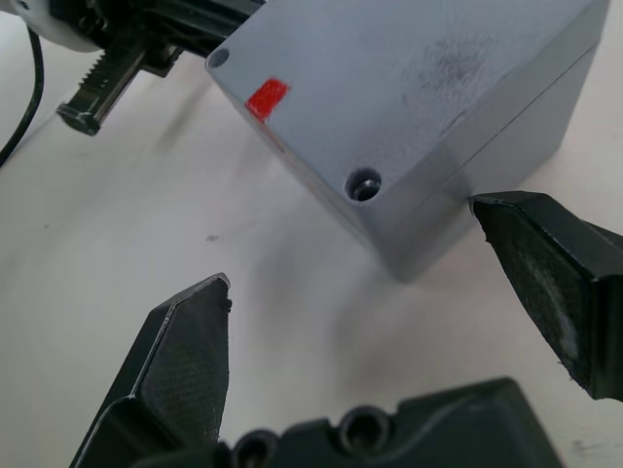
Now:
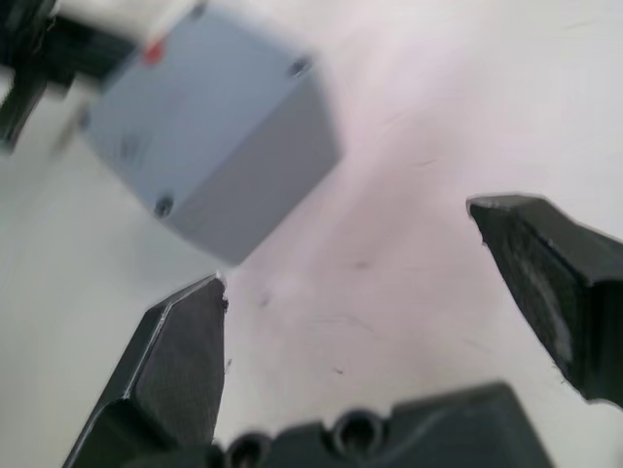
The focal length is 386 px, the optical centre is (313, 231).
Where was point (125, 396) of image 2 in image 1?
on the gripper
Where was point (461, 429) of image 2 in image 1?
on the gripper
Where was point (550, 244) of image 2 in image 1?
on the gripper
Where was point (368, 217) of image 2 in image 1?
hidden
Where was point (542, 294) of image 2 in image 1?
on the gripper
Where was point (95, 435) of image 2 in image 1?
on the gripper
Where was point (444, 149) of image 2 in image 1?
out of view
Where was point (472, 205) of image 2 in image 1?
on the gripper
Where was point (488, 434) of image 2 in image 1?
on the gripper
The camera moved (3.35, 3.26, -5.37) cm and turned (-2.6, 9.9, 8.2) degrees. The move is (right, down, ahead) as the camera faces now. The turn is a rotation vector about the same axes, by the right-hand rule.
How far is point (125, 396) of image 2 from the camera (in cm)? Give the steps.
In image 1: it moves with the camera, so can't triangulate
Depth ≈ 6.2 cm
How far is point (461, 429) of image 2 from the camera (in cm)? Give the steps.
In image 1: it moves with the camera, so can't triangulate
Depth ≈ 4.4 cm
